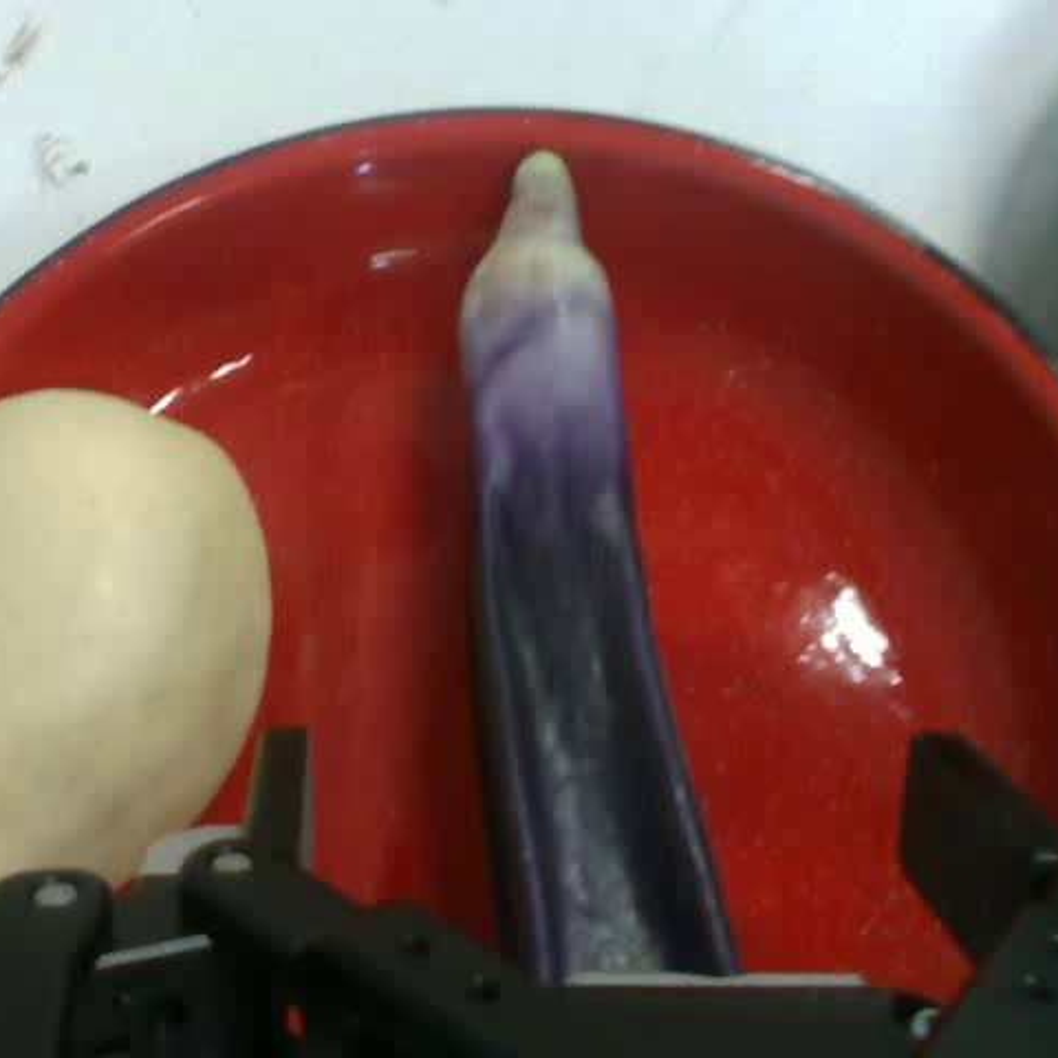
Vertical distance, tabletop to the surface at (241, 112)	0 millimeters
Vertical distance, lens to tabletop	252 millimeters
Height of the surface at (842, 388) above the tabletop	16 millimeters
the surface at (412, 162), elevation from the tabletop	33 millimeters
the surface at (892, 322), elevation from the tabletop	29 millimeters
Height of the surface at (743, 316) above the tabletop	17 millimeters
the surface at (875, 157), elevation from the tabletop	0 millimeters
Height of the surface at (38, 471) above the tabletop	67 millimeters
